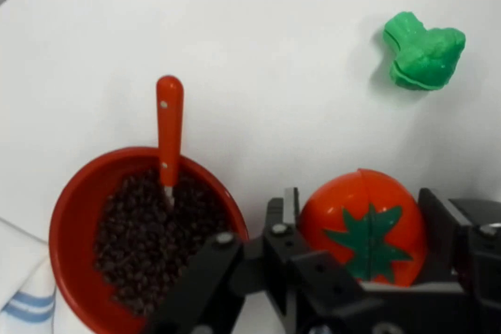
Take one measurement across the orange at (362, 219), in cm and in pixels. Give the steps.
Physical size ≈ 5.4 cm
Edge pixels: (319, 189), (423, 263)
Apparent size = √((423 - 319)² + (263 - 189)²) = 128 px
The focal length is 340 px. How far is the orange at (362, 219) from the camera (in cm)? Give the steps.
Distance from the camera = focal length · physical size / apparent size = 340 · 5.4 / 128 = 14.3 cm
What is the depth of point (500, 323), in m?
0.075
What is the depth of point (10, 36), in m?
0.318
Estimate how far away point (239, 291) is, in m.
0.113
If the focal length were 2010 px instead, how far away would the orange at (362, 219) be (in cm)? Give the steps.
Distance from the camera = focal length · physical size / apparent size = 2010 · 5.4 / 128 = 84.8 cm
